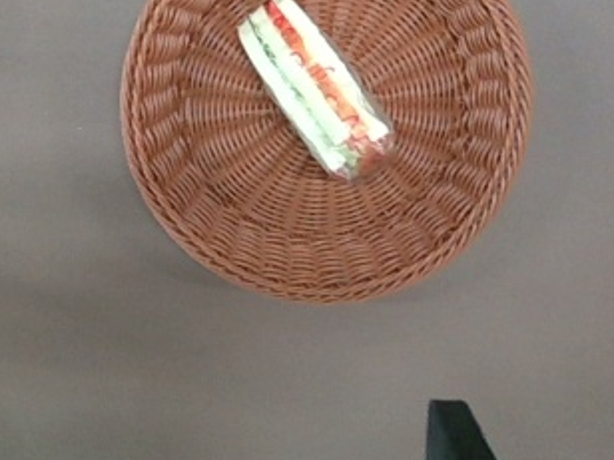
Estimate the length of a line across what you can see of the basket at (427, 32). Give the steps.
True span ≈ 29.1 cm
Opposite edges: (122, 99), (529, 99)
Span in pixels = 529 − 122 = 407 px
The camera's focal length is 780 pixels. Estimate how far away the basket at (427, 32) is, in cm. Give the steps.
Distance from the camera = focal length × true span ÷ span in pixels = 780 × 29.1 ÷ 407 = 55.8 cm
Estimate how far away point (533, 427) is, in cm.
65.8
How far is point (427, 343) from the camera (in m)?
0.646
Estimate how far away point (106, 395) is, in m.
0.660
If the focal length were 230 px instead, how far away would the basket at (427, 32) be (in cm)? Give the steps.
Distance from the camera = focal length × true span ÷ span in pixels = 230 × 29.1 ÷ 407 = 16.4 cm
